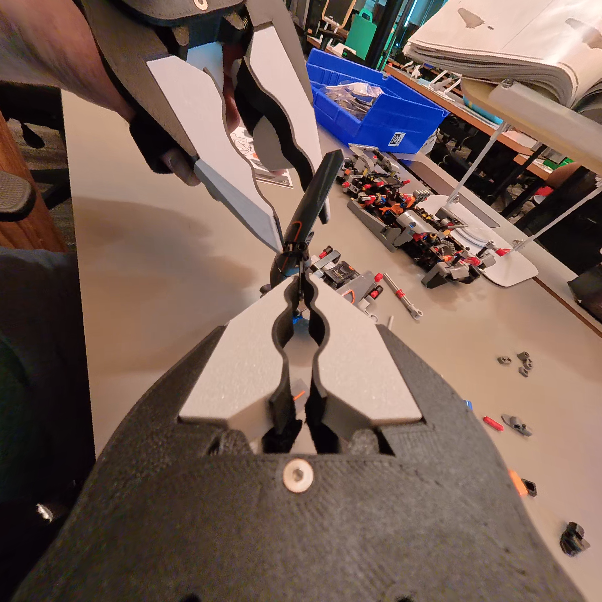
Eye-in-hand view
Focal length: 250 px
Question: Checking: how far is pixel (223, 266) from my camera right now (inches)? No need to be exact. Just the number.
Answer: 9

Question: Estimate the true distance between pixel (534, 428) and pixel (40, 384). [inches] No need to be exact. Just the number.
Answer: 16

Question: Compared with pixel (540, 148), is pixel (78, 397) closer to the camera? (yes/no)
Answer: yes

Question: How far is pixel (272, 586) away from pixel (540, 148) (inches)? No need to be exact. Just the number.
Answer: 64

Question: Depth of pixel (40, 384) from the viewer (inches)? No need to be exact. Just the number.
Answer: 7

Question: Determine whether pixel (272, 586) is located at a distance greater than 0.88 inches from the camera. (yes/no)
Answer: yes

